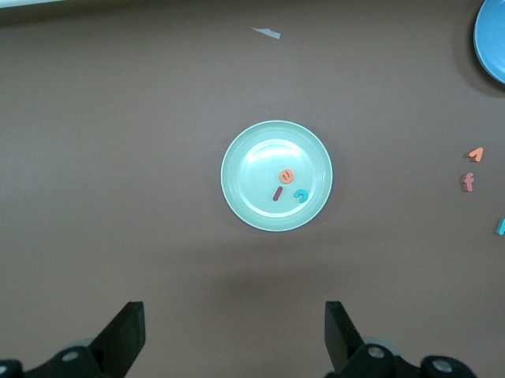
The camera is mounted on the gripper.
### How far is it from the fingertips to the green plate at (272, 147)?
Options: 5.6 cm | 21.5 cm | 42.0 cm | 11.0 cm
42.0 cm

